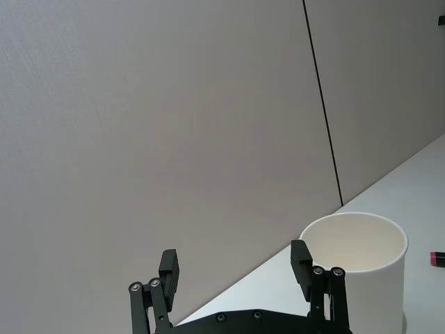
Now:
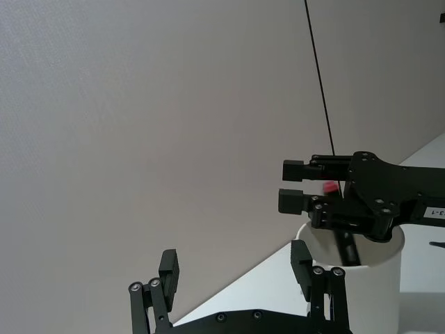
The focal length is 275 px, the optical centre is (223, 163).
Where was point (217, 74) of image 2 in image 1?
[216, 78]
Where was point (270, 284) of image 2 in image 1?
[271, 287]
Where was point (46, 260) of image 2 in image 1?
[48, 264]
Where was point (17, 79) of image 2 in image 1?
[19, 84]
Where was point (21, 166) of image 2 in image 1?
[22, 170]
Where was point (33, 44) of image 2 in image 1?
[34, 50]
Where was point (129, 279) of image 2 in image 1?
[130, 282]
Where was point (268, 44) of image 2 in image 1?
[267, 48]
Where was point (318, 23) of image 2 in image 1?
[316, 26]
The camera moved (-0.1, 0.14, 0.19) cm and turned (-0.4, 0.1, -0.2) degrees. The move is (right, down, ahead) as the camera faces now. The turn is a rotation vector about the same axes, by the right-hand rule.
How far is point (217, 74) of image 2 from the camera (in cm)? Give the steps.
In image 1: (216, 78)
Lens distortion: small
Without the rotation = (216, 78) rotated by (0.4, -0.1, 0.2) degrees = (216, 76)
Disparity in y = 76 - 74 = 2 px, too small to triangulate
Estimated depth: about 35.1 cm
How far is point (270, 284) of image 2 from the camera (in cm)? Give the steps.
In image 1: (271, 287)
Lens distortion: small
Without the rotation = (271, 287) rotated by (0.4, -0.1, 0.2) degrees = (270, 285)
Disparity in y = 285 - 284 = 1 px, too small to triangulate
Estimated depth: about 37.6 cm
